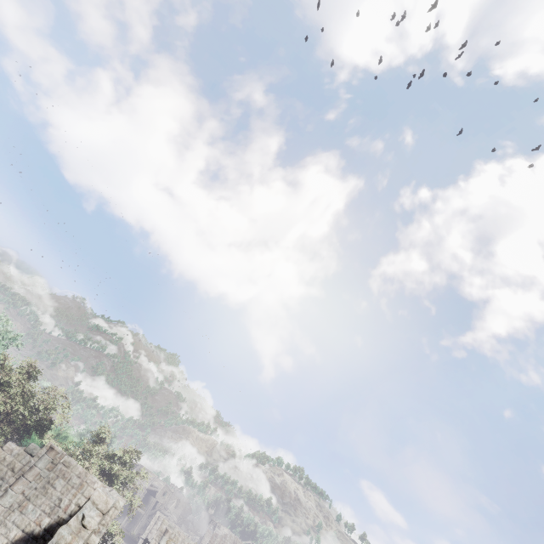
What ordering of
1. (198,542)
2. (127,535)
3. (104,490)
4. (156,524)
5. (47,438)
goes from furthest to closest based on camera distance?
(198,542) → (127,535) → (156,524) → (47,438) → (104,490)

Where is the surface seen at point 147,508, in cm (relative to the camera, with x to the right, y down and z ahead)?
(-2559, 4866, 5591)

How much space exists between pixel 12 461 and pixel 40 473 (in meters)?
1.82

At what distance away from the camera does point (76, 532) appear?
315 inches

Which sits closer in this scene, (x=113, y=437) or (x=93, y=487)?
(x=93, y=487)

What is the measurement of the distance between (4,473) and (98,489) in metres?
11.6

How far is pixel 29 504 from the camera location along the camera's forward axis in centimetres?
1512

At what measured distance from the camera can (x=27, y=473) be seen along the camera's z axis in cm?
1545

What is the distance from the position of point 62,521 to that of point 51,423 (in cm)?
803

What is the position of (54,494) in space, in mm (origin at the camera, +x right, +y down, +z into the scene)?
(-12532, 12826, 15695)

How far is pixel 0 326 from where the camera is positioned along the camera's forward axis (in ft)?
91.9

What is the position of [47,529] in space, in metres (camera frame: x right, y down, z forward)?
(-12.25, 14.06, 14.82)

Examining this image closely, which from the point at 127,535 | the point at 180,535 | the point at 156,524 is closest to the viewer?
the point at 180,535

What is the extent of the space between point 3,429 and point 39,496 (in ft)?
24.7

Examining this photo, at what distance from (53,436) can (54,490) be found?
33.3 ft

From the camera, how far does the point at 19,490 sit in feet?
49.1

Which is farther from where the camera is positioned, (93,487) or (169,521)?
(169,521)

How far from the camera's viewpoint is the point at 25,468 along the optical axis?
1570 cm

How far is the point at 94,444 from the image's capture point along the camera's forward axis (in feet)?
72.6

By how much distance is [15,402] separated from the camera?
19625 millimetres

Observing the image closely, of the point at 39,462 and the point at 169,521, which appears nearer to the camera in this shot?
the point at 39,462

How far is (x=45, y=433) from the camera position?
76.1 ft

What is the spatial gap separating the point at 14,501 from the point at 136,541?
5488 centimetres
